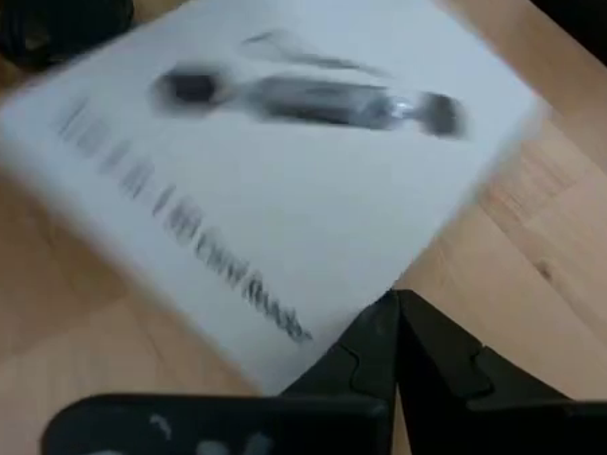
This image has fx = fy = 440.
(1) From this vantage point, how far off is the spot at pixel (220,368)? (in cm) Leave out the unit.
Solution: 11.1
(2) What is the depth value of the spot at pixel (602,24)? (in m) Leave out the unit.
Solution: 0.171
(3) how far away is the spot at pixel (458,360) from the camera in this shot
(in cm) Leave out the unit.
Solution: 6.7
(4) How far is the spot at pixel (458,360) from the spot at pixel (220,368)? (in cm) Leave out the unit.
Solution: 6.5
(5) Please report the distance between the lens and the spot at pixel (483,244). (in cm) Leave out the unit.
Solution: 11.9
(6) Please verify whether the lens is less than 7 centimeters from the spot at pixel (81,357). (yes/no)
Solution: No.
